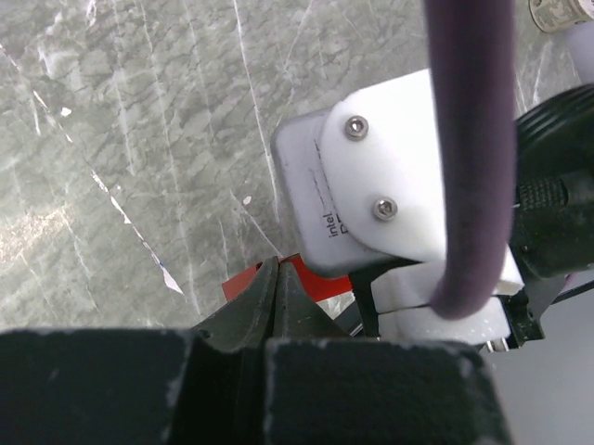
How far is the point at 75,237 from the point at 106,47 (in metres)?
0.139

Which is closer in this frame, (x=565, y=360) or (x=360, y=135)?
(x=360, y=135)

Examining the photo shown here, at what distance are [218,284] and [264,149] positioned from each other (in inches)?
4.66

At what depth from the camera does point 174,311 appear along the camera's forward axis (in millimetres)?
276

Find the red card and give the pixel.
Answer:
(243, 283)

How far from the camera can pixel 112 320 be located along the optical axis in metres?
0.258

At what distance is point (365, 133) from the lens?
8.2 centimetres

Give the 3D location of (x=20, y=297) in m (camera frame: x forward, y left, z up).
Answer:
(0.236, 0.181, -0.048)

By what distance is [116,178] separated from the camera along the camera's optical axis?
262 millimetres

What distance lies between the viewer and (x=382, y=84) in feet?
0.281

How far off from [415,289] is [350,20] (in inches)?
14.13

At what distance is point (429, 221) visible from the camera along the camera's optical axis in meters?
0.078

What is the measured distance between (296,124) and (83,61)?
0.792 feet

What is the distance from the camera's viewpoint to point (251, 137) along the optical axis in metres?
0.305

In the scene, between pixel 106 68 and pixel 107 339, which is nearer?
pixel 107 339

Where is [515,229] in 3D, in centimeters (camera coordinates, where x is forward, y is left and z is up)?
(12.6, -7.7, -0.2)

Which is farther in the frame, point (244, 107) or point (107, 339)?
point (244, 107)

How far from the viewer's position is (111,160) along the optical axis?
0.261 m
